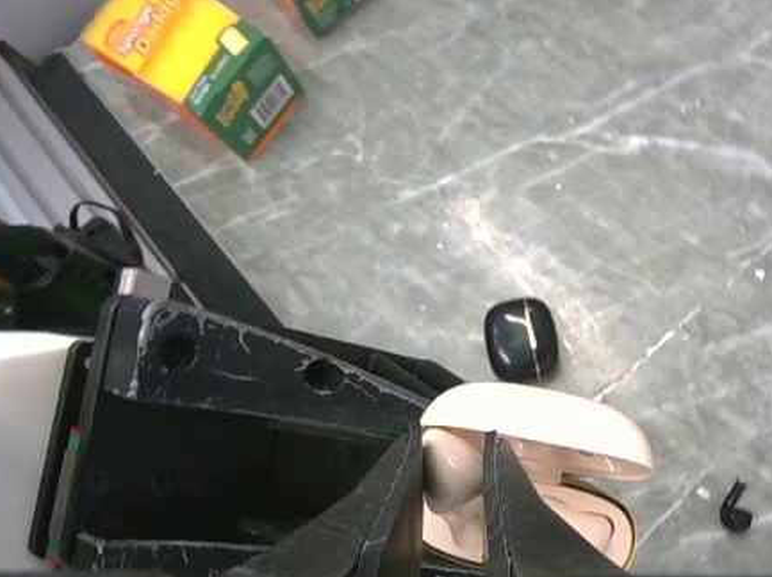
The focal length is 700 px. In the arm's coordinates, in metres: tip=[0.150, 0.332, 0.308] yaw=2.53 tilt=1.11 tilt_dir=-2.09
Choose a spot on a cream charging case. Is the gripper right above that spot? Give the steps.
Cream charging case: at (569, 438)
Spot straight below the gripper: (562, 499)
Offset right in the image ≈ 0.024 m
Offset up in the image ≈ 0.002 m
Image right, in the arm's axes = (cos(yaw), sin(yaw)) = (cos(2.53), sin(2.53)) = (-0.819, 0.574)
Image up, in the arm's axes = (-sin(yaw), cos(yaw)) = (-0.574, -0.819)
Move = offset right × image right + offset up × image up = 0.024 × (-0.819, 0.574) + 0.002 × (-0.574, -0.819) = (-0.021, 0.012) m
New position = tip + move = (0.150, 0.332) + (-0.021, 0.012) = (0.129, 0.344) m
Length of the move = √((-0.021)² + 0.012²) = 0.024 m
Lined up (within 0.02 m)? 0.024 ≥ 0.02, so no
